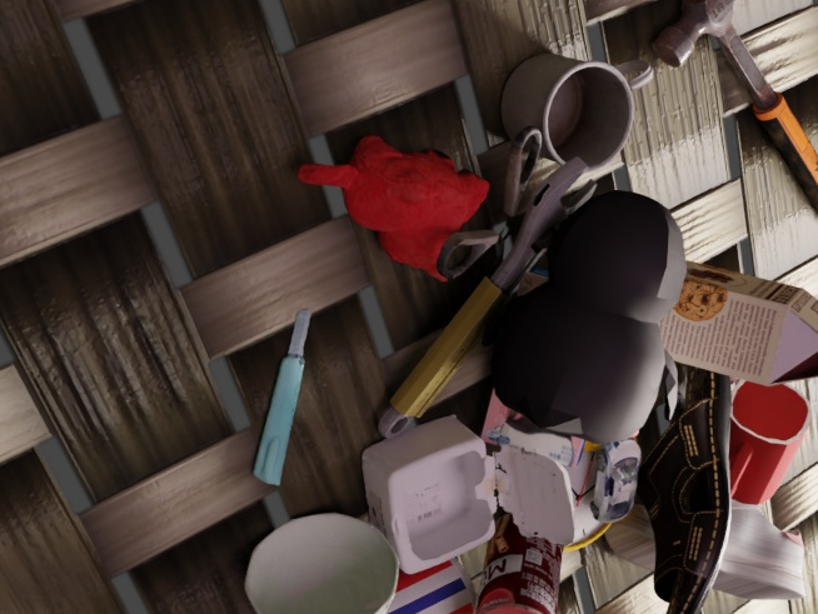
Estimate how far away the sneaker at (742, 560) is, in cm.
115.4
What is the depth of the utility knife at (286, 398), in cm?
86.9
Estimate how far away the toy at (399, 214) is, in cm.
83.0
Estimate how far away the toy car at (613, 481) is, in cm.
102.1
